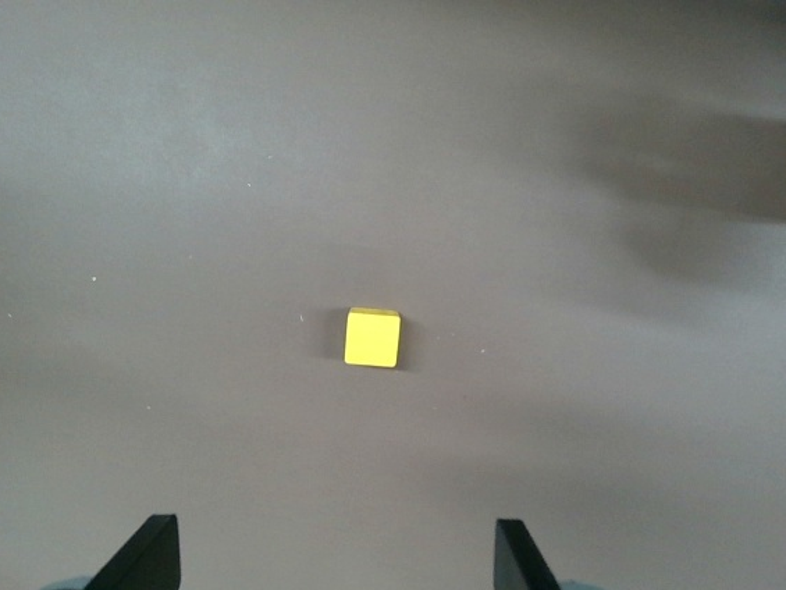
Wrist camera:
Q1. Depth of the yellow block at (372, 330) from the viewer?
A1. Approx. 0.51 m.

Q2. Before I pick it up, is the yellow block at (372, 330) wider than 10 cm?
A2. No.

